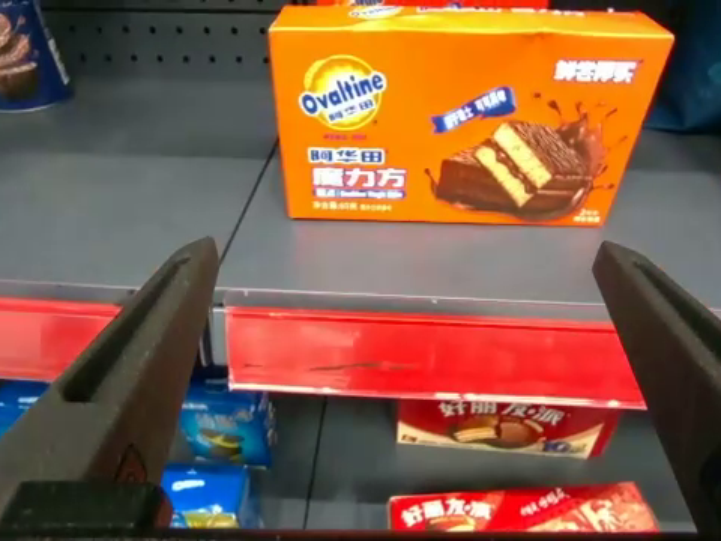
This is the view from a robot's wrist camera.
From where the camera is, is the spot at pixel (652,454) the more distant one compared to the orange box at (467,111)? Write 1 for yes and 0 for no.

1

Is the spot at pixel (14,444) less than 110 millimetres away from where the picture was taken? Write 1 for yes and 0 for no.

1

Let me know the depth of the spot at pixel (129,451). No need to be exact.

Approximately 77 millimetres.

